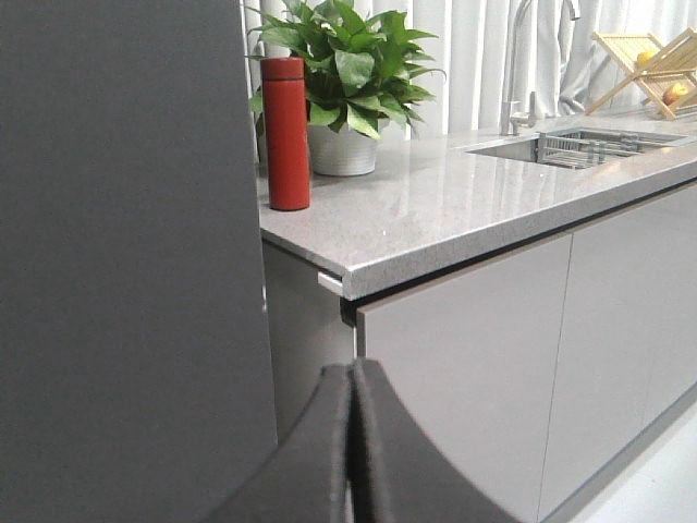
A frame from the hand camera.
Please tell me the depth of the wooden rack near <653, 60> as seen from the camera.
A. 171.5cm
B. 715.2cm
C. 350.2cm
A.
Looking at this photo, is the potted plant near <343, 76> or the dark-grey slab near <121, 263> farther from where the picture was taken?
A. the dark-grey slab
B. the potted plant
B.
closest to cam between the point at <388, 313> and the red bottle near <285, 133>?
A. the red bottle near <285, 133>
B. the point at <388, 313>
B.
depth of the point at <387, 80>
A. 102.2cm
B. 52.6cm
A.
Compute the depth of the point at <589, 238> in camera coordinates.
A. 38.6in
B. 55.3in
A.
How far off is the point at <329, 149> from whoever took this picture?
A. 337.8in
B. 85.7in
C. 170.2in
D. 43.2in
D.
